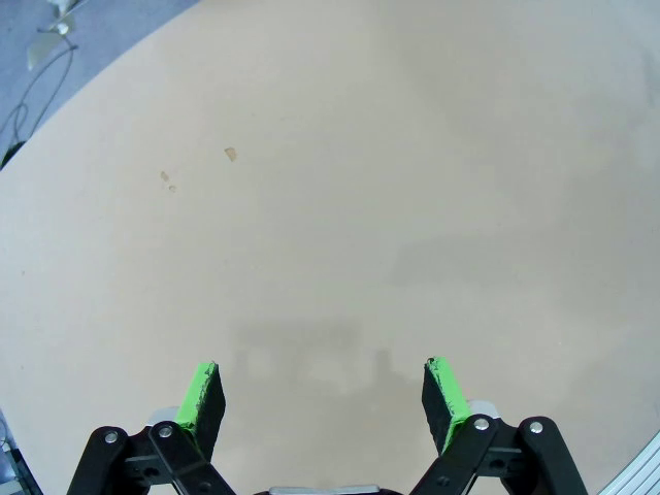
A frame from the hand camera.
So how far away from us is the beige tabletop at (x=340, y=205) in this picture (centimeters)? 26.1 cm.
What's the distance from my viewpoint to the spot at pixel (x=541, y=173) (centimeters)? 24.7 cm.
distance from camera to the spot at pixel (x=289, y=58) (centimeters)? 28.6 cm.
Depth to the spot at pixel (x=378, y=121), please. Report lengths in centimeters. 26.7 cm.
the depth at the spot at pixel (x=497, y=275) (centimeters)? 24.1 cm.
